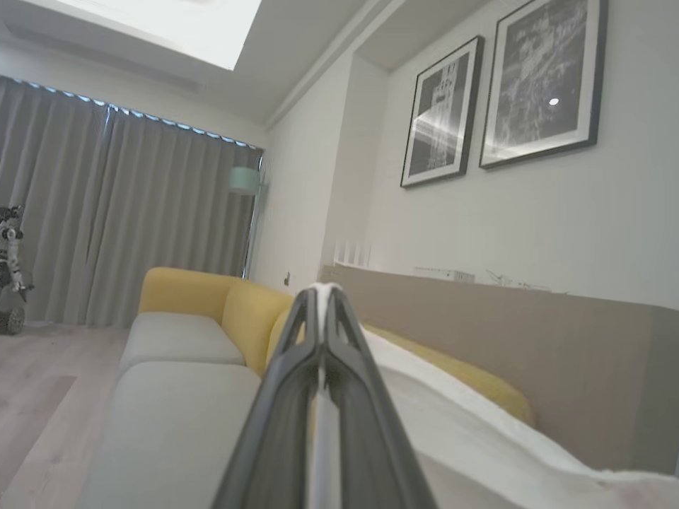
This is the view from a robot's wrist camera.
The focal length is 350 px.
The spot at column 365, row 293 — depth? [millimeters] Somewhere near 1554 mm.
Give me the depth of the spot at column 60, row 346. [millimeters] Its depth is about 2341 mm.
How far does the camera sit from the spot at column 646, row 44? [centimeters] 98.9 cm or so.
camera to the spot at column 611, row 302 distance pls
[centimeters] Estimated at 72.9 cm.
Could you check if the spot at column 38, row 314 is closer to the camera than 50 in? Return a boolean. False
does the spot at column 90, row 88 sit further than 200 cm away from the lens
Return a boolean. True
